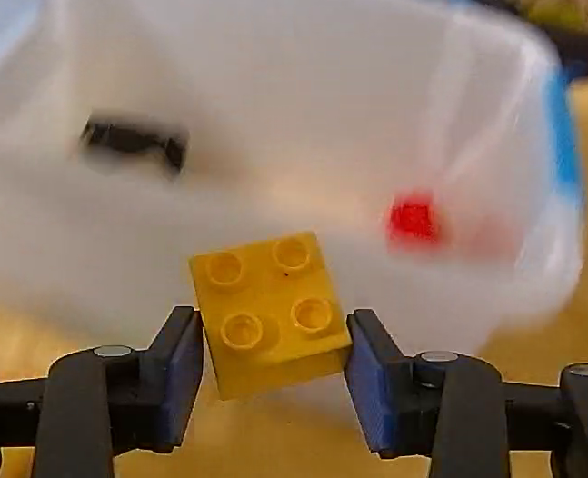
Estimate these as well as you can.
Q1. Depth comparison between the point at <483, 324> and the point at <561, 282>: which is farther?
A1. point at <483, 324>

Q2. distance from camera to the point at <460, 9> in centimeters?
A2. 32.3

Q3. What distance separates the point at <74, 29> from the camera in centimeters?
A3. 35.5

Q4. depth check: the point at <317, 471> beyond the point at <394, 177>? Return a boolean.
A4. False

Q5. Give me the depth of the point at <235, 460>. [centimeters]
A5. 28.4

